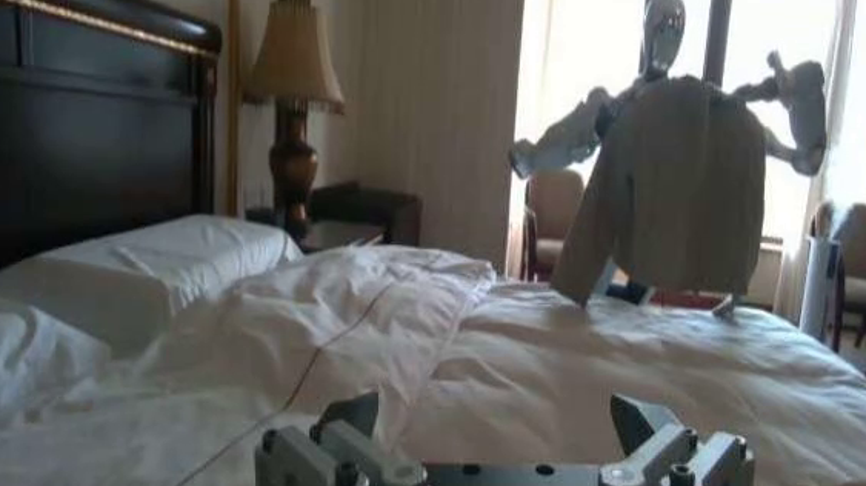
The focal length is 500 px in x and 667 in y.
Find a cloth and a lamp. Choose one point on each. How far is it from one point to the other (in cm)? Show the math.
Cloth: at (674, 197), depth ≈ 146.1 cm
Lamp: at (291, 71), depth ≈ 207.1 cm
Gap across the image ≈ 140.9 cm
Depth gap = 207.1 - 146.1 = 61.0 cm
Straight-line distance = sqrt(gap across the image^2 + depth gap^2) = sqrt(140.9^2 + 61.0^2) = 153.5 cm
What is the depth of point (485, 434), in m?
0.80
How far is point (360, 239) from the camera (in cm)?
220.8
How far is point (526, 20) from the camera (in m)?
3.58
